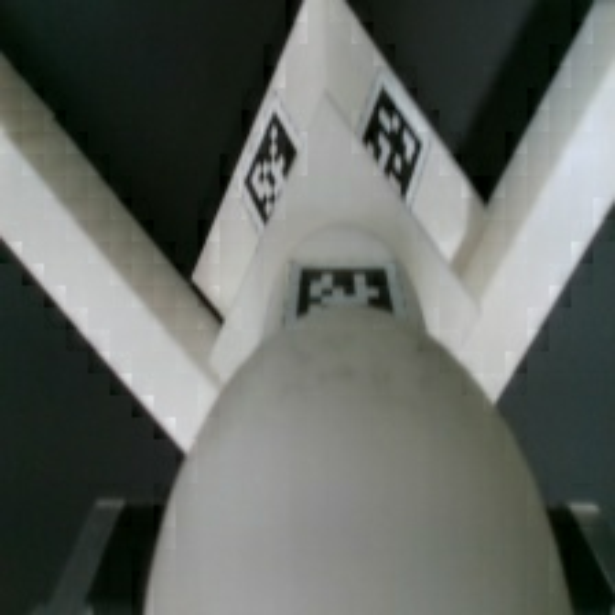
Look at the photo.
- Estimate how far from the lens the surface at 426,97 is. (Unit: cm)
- 17.4 centimetres.
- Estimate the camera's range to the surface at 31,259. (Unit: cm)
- 15.7 centimetres.
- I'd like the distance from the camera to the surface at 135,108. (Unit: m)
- 0.177 metres.
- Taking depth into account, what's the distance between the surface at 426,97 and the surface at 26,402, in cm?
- 19.7 centimetres.
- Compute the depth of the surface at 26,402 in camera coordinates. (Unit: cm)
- 20.5 centimetres.
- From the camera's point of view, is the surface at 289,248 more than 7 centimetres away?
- Yes.
